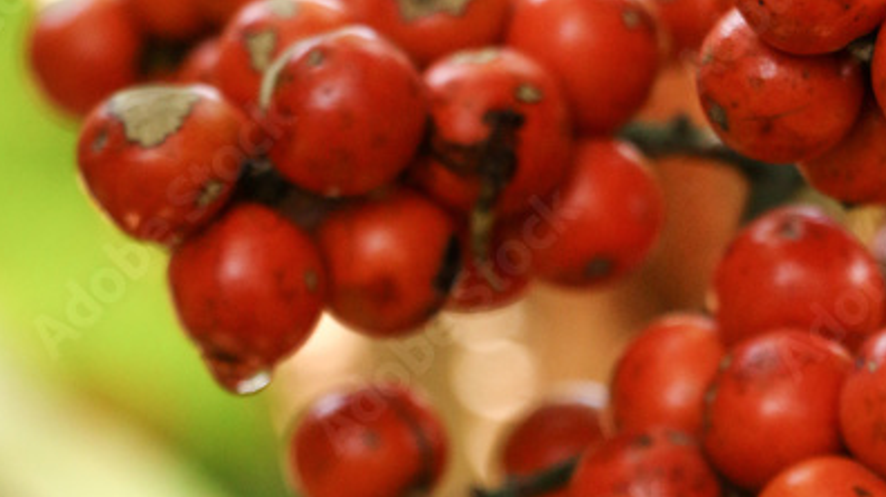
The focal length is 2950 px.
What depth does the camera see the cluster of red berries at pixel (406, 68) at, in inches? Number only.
8.2

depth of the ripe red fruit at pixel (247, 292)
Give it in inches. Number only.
8.2

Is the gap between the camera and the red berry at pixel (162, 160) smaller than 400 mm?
Yes

